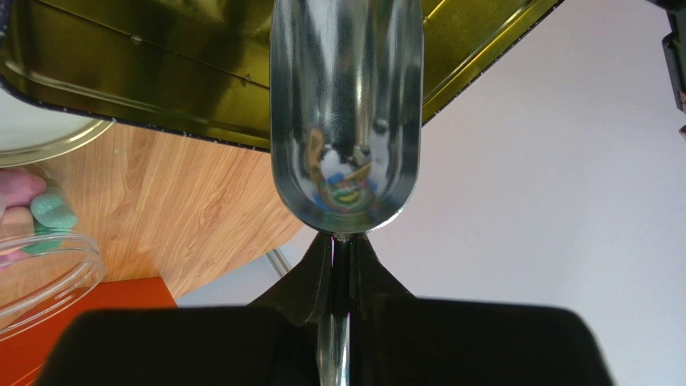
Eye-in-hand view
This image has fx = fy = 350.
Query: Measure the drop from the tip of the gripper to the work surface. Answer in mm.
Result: The tips are 120 mm up.
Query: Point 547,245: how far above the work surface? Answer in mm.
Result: It's 274 mm up.
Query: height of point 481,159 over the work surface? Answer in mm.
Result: It's 120 mm up.
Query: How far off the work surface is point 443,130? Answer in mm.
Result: It's 49 mm up.
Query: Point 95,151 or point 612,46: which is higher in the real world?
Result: It's point 612,46.
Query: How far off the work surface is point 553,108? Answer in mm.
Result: It's 122 mm up.
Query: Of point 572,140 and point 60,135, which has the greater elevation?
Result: Point 572,140 is higher.
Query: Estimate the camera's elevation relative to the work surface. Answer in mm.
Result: The camera is at 134 mm.
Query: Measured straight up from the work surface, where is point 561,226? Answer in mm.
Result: It's 258 mm up.
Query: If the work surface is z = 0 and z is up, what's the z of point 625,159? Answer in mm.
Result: It's 220 mm up.
